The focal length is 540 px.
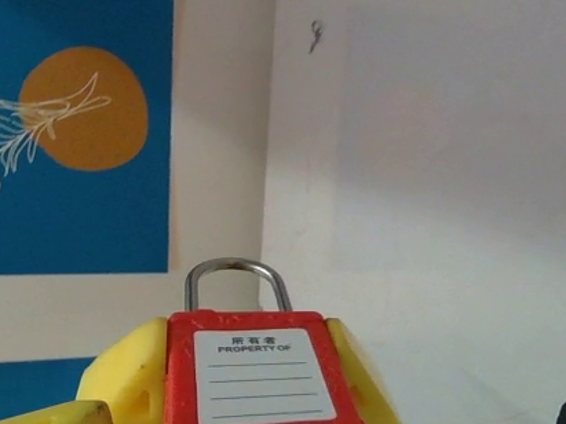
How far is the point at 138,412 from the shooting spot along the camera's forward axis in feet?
0.40

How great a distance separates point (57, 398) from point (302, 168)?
0.51 meters

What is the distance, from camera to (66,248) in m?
0.77

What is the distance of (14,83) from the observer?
0.72 meters

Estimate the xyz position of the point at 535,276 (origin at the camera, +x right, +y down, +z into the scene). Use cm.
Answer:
(11.4, 2.9, 23.4)

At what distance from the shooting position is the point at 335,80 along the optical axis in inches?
19.68

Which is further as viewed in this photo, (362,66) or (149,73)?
(149,73)

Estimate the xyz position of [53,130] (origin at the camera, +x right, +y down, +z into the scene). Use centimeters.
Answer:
(-30.1, -10.7, 74.3)

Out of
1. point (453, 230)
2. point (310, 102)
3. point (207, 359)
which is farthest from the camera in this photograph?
point (310, 102)

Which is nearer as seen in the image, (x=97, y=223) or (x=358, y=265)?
(x=358, y=265)

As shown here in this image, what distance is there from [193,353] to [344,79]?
0.39m

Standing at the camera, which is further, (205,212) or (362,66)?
(205,212)

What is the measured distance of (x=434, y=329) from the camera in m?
0.32

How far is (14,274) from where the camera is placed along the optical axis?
75.8cm

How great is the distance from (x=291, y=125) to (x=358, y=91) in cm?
20.4

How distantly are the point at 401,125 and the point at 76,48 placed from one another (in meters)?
0.53

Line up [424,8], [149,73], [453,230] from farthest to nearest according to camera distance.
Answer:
1. [149,73]
2. [424,8]
3. [453,230]

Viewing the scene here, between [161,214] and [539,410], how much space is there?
63.4cm

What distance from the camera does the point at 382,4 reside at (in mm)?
402

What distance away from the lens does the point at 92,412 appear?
8.9 cm

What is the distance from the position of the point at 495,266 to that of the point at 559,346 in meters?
0.06

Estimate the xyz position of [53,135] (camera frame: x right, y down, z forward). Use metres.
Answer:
(-0.302, -0.100, 0.744)

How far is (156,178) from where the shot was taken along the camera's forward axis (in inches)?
30.69
